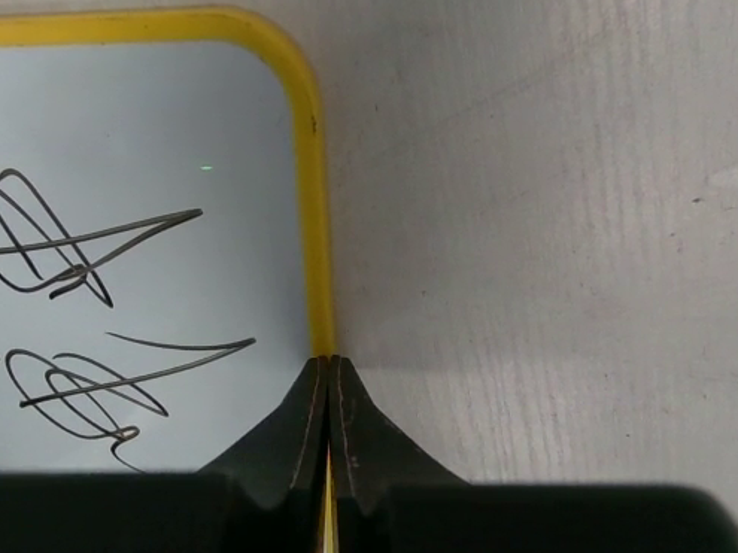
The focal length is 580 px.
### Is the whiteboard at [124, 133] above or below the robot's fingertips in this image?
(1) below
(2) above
2

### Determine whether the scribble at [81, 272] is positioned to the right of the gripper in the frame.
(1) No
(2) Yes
1

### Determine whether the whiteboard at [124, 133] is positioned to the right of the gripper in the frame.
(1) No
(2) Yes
1

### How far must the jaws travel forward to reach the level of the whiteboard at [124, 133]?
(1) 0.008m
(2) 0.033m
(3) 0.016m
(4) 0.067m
2

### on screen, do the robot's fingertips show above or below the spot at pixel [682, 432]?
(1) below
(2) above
2

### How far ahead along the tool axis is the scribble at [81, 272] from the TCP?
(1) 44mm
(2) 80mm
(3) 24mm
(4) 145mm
3

